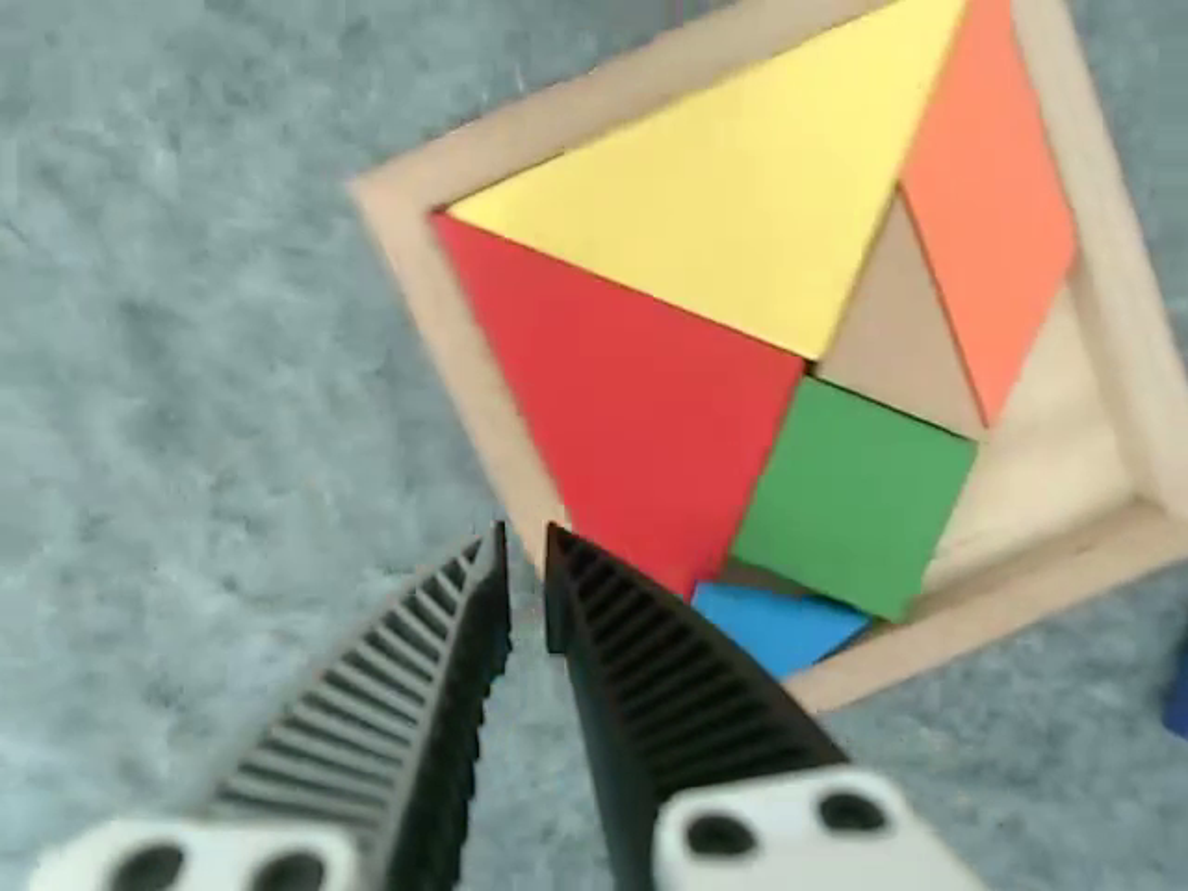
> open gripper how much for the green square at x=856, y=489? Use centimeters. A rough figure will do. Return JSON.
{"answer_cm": 3}
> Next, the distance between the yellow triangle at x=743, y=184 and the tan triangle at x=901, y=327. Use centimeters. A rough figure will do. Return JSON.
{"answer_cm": 4}
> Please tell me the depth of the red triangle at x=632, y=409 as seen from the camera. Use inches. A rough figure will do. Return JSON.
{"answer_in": 6}
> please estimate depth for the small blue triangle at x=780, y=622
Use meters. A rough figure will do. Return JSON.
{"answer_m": 0.15}
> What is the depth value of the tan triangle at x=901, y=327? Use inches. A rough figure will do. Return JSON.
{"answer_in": 6}
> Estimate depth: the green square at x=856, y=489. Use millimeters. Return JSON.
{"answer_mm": 146}
